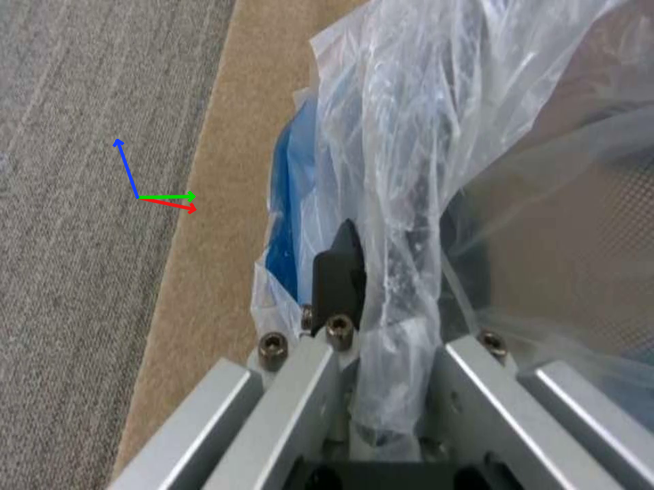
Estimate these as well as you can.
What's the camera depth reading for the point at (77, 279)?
15.8 in
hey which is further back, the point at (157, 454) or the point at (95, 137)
the point at (95, 137)
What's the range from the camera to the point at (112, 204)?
17.1 in
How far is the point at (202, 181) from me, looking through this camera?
17.2 in
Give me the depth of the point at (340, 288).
4.5 in
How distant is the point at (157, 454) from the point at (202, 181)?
16.1 in
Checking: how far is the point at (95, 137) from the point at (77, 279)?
6.5 in
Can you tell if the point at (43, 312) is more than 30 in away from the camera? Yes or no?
no
